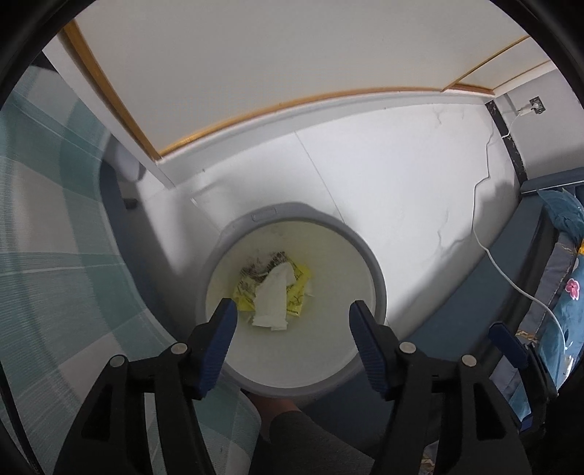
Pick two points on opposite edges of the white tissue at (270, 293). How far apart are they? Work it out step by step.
Real size ≈ 5.9 cm
Edge pixels: (255, 291), (287, 297)
Size in pixels = √((287 - 255)² + (297 - 291)²) = 33 px
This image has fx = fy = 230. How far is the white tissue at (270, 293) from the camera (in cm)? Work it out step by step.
Distance from the camera = focal length × real size / size in pixels = 230 × 5.9 / 33 = 41.1 cm
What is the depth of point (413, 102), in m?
0.521
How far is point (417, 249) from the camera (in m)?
0.522
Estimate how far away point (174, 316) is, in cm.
41.0
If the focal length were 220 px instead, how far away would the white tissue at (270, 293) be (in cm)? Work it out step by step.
Distance from the camera = focal length × real size / size in pixels = 220 × 5.9 / 33 = 39.3 cm
